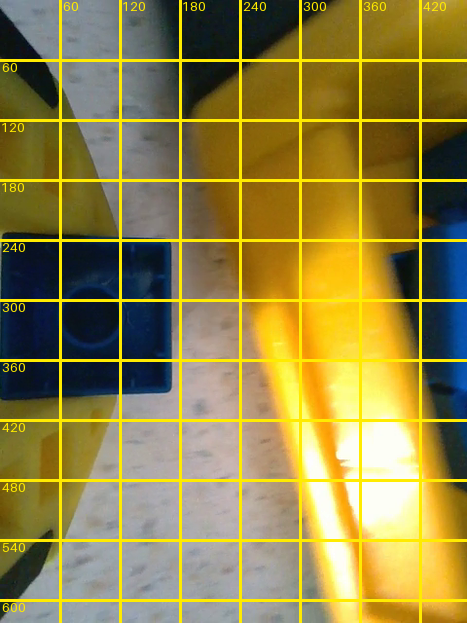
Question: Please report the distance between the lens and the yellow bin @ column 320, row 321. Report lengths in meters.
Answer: 0.070 meters

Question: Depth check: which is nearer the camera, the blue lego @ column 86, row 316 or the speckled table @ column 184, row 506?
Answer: the blue lego

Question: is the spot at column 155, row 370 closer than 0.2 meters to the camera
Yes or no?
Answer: yes

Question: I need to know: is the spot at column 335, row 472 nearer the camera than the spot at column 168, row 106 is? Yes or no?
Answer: yes

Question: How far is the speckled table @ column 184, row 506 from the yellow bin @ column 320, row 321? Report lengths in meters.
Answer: 0.065 meters

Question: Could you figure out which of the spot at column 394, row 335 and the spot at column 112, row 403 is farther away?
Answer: the spot at column 112, row 403

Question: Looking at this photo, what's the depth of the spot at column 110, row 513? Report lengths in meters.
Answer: 0.095 meters

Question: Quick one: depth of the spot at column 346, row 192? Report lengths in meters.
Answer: 0.063 meters

